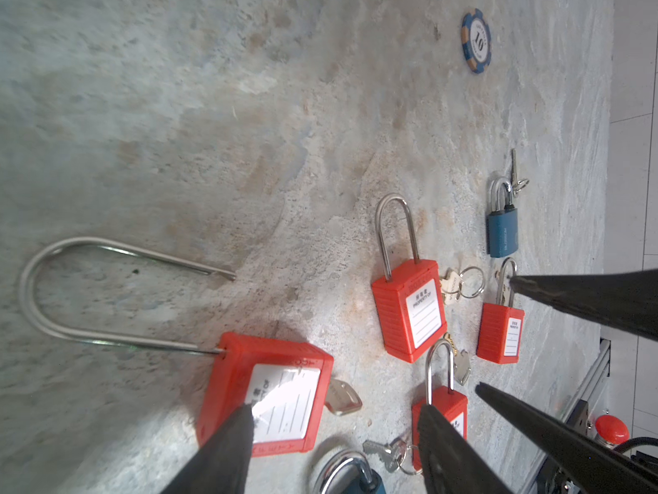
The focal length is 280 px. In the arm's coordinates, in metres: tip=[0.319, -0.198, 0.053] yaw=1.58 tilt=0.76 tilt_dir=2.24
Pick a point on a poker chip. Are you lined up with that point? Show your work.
Poker chip: at (476, 36)
Spot straight below the gripper: (299, 394)
Gap right in the image ≈ 0.158 m
Gap up in the image ≈ 0.204 m
Image right, in the arm's axes = (cos(yaw), sin(yaw)) = (cos(1.58), sin(1.58)) = (-0.009, 1.000)
Image up, in the arm's axes = (-sin(yaw), cos(yaw)) = (-1.000, -0.009)
Move = gap right * image right + gap up * image up = 0.158 * (-0.009, 1.000) + 0.204 * (-1.000, -0.009) = (-0.205, 0.156) m
New position = tip + move = (0.319, -0.198) + (-0.205, 0.156) = (0.114, -0.042) m
Length of the move = sqrt((-0.205)^2 + 0.156^2) = 0.258 m
Lined up (within 0.02 m)? 0.258 >= 0.02, so no
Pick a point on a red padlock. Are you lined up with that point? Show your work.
Red padlock: at (406, 293)
Spot straight below the gripper: (299, 394)
Gap right in the image ≈ 0.067 m
Gap up in the image ≈ 0.032 m
Image right, in the arm's axes = (cos(yaw), sin(yaw)) = (cos(1.58), sin(1.58)) = (-0.009, 1.000)
Image up, in the arm's axes = (-sin(yaw), cos(yaw)) = (-1.000, -0.009)
Move = gap right * image right + gap up * image up = 0.067 * (-0.009, 1.000) + 0.032 * (-1.000, -0.009) = (-0.033, 0.067) m
New position = tip + move = (0.319, -0.198) + (-0.033, 0.067) = (0.286, -0.131) m
Length of the move = sqrt((-0.033)^2 + 0.067^2) = 0.075 m
Lined up (within 0.02 m)? 0.075 >= 0.02, so no
